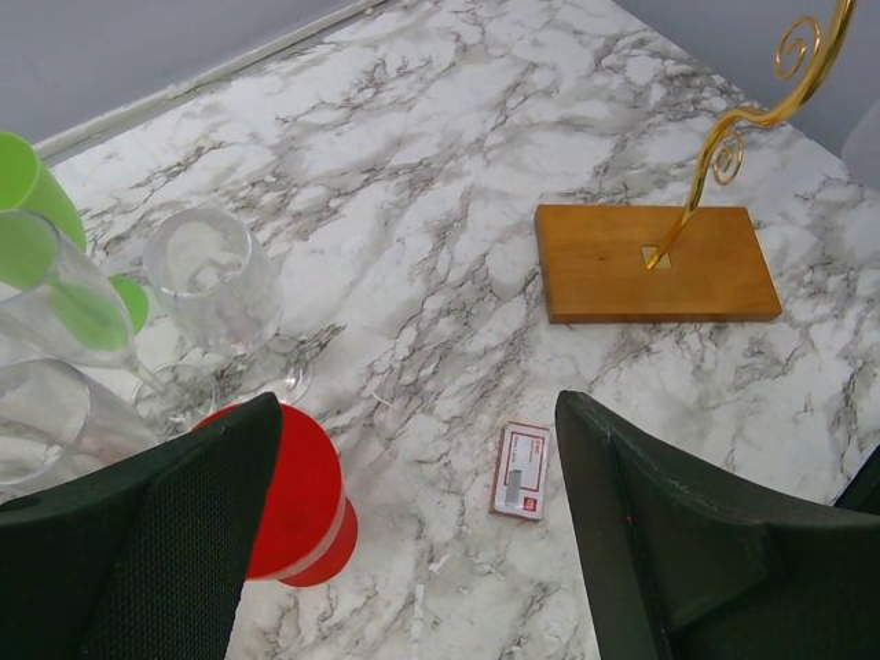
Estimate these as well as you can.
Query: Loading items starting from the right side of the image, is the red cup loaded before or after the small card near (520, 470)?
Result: after
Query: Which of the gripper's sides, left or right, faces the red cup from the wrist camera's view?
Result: left
